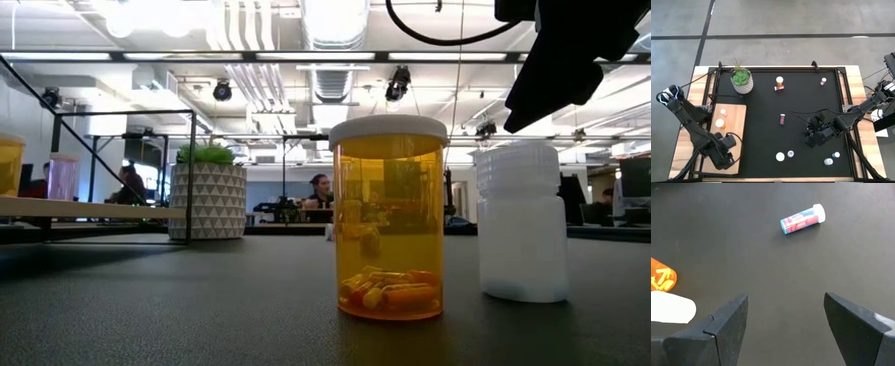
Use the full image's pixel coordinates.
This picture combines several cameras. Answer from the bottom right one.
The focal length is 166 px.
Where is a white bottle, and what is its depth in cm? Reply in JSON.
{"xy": [666, 308], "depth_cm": 18.0}
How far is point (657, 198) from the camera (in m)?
0.309
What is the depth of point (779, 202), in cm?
27.8
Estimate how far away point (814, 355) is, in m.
0.197
